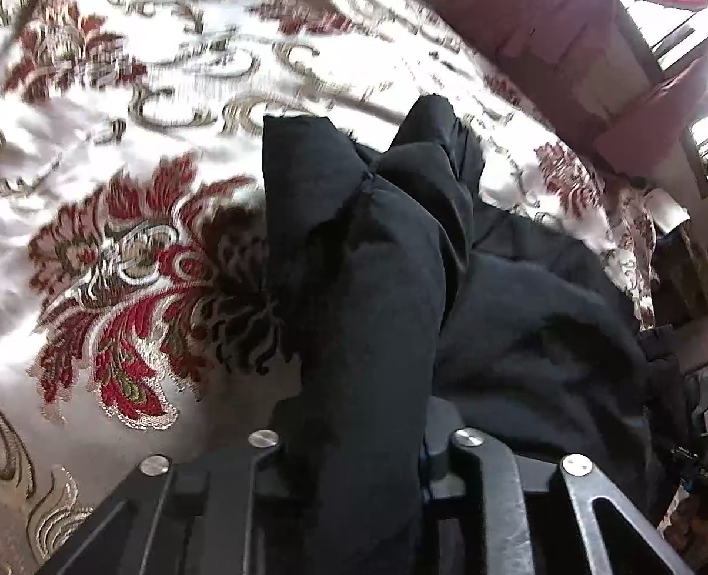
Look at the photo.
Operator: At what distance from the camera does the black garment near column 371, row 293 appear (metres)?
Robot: 0.102 m
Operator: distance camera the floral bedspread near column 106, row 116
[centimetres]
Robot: 20.4 cm
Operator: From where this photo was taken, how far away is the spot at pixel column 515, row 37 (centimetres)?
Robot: 76.2 cm
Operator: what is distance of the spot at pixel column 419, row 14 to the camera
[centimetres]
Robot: 58.4 cm
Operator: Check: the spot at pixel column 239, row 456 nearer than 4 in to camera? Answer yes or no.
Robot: yes
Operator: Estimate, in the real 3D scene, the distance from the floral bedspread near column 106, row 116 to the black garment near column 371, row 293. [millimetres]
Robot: 254 mm
